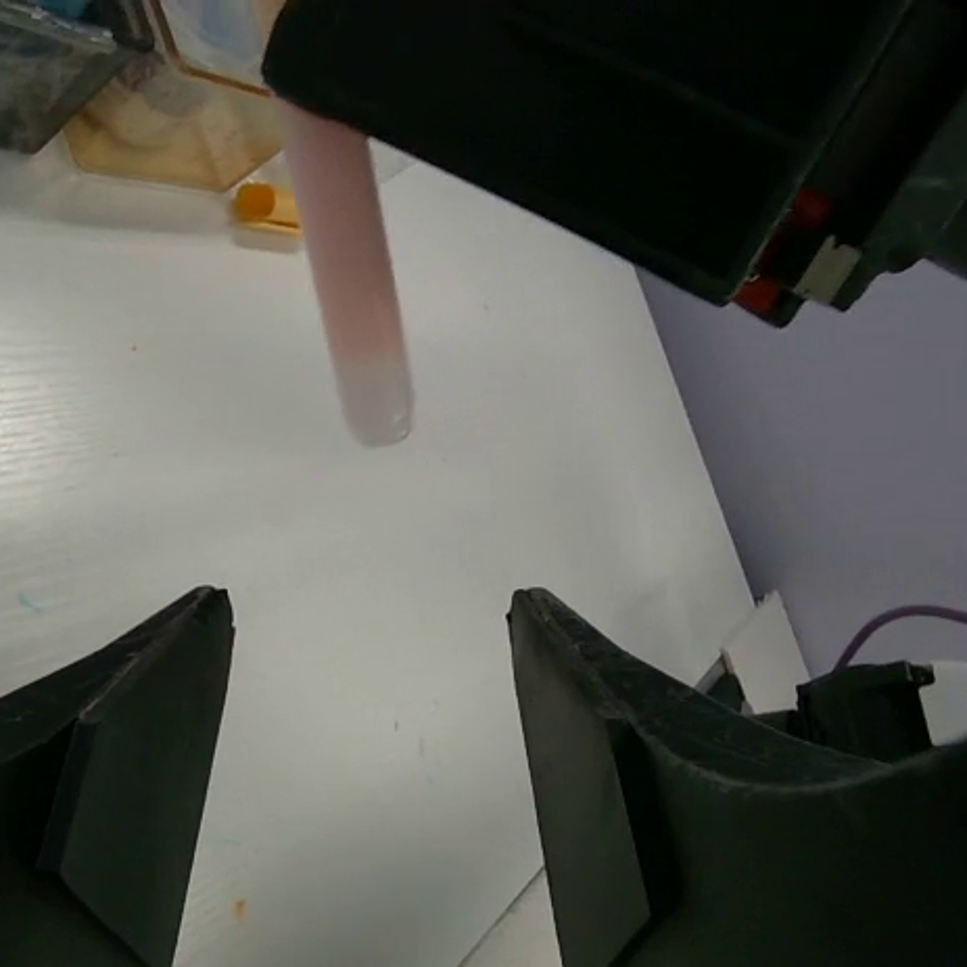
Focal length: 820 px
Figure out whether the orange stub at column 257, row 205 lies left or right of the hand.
left
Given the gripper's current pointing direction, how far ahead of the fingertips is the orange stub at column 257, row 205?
230mm
